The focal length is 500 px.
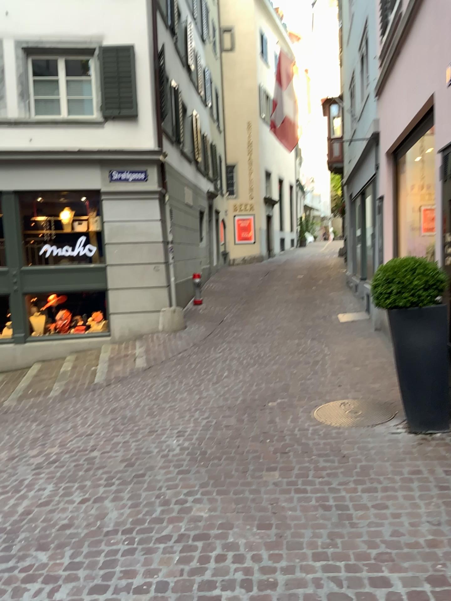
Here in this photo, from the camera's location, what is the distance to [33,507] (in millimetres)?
3219

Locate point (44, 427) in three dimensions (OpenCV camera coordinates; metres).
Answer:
(-1.79, 1.33, 4.98)

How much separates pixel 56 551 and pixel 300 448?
5.88 feet

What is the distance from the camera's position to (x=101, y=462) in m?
3.85

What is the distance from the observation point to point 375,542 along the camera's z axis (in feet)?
8.00

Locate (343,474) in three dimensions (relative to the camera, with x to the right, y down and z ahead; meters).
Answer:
(0.76, 1.16, 3.20)

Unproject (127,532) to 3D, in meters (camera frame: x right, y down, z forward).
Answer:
(-0.54, 1.32, 2.76)

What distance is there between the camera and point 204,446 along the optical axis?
392 cm

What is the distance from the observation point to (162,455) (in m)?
3.83

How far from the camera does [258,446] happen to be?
380cm

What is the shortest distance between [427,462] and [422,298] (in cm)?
116

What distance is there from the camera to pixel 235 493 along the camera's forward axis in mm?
3080

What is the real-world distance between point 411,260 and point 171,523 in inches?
103

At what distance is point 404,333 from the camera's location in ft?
12.4

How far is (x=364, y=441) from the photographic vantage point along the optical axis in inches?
145

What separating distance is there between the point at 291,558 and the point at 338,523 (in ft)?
1.28
